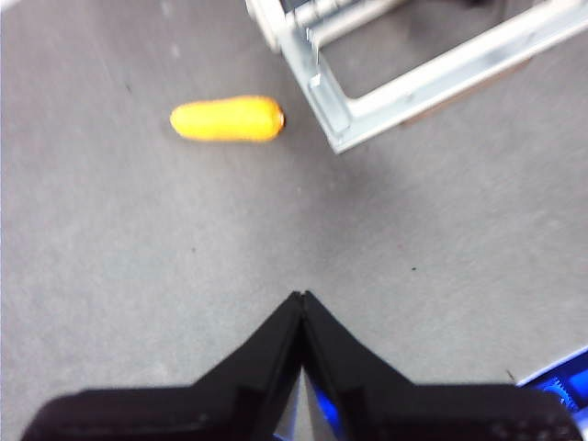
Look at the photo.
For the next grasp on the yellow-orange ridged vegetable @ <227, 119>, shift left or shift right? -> My answer: left.
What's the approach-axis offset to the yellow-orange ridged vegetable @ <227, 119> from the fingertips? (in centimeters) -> Estimated 35.9 cm.
